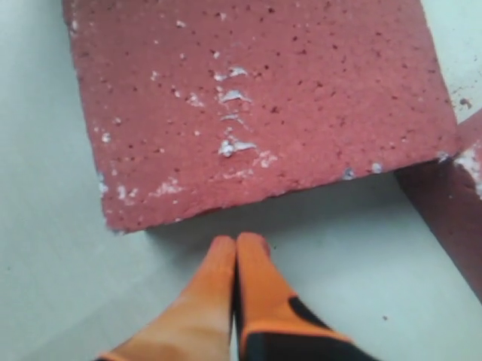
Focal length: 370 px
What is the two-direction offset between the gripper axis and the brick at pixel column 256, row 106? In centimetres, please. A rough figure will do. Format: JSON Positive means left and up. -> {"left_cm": -1, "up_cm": 5}
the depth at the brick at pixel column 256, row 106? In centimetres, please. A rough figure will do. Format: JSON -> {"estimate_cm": 12}
